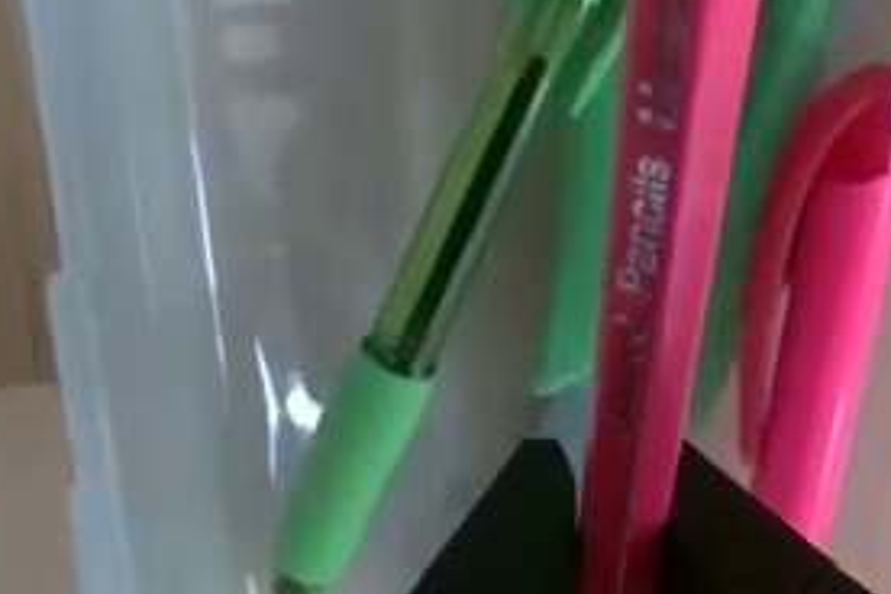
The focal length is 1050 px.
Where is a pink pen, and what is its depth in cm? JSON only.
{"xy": [840, 179], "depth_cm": 12.8}
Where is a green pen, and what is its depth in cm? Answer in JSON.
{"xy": [560, 33], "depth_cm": 12.2}
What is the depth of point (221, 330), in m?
0.14
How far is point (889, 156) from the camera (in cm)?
12.7
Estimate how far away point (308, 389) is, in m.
0.14
